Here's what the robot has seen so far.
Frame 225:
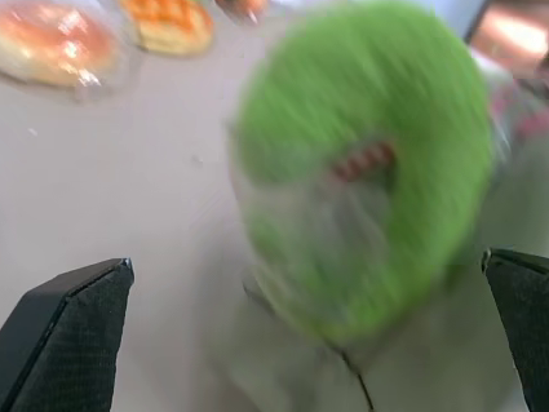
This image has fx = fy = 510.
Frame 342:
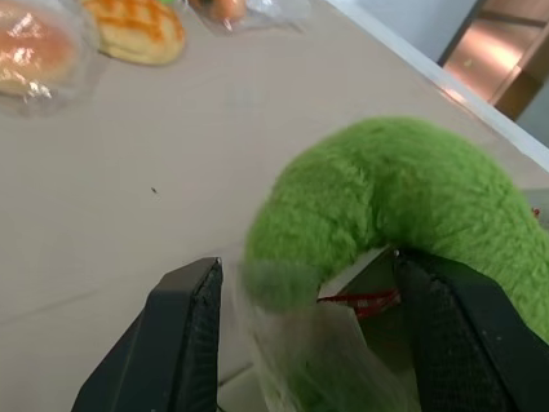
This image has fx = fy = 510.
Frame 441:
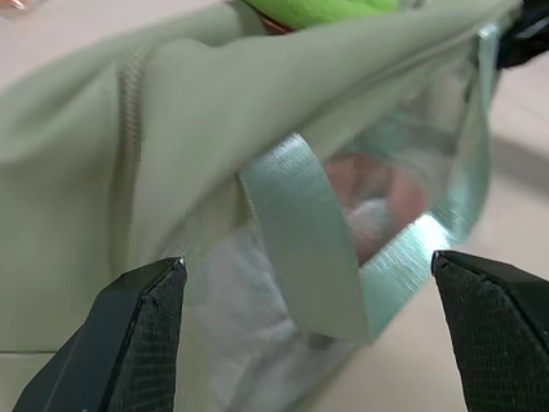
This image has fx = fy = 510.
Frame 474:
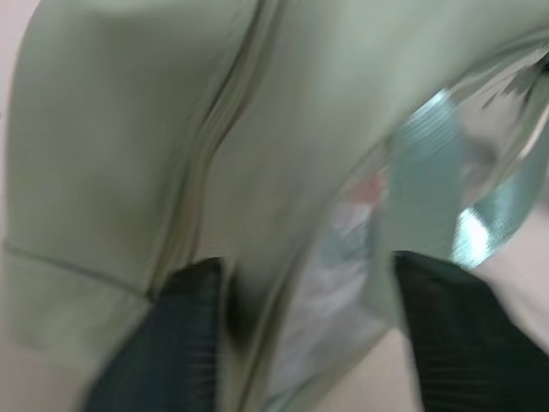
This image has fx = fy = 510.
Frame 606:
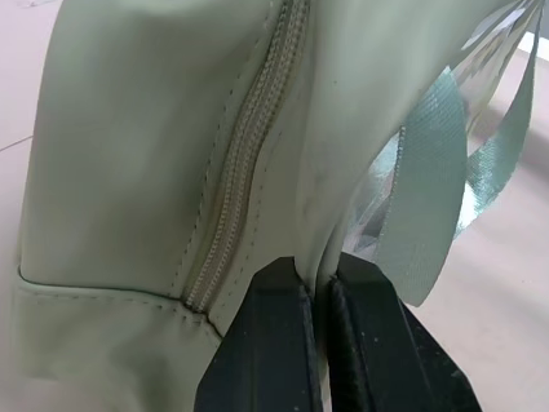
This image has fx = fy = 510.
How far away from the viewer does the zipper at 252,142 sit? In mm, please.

110 millimeters

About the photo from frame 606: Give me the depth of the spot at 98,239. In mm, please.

119 millimeters

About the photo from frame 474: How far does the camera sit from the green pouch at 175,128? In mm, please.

110 millimeters

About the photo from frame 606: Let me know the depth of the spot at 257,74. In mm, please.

106 millimeters

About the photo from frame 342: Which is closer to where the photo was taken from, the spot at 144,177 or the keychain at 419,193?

the keychain at 419,193

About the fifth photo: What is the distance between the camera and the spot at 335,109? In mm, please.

84 millimeters

